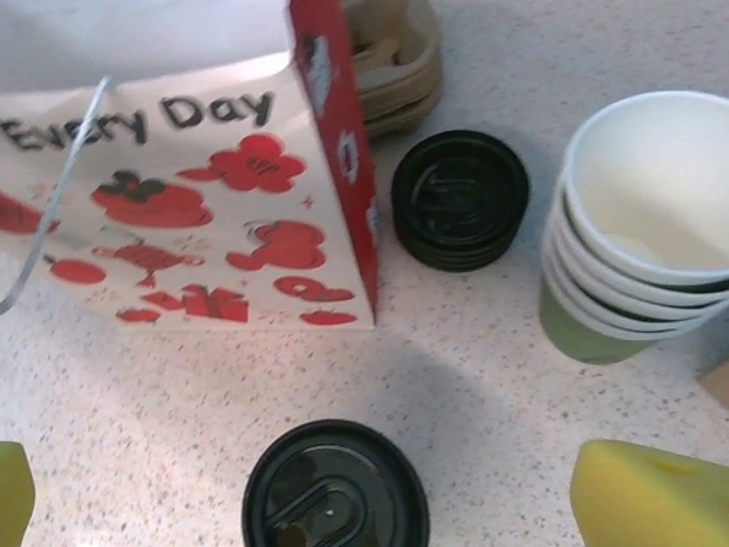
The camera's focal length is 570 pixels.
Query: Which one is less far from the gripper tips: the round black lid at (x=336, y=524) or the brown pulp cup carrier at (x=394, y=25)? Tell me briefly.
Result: Nearer: the round black lid
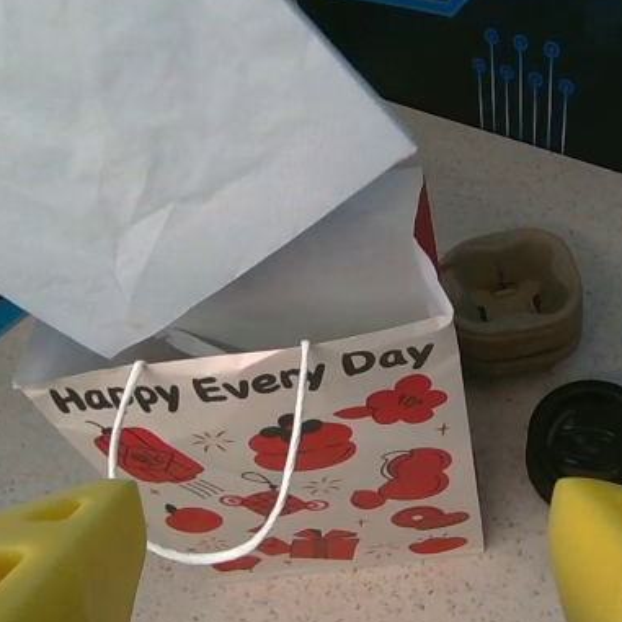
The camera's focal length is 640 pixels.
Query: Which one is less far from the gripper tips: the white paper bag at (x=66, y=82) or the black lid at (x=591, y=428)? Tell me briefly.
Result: Nearer: the white paper bag
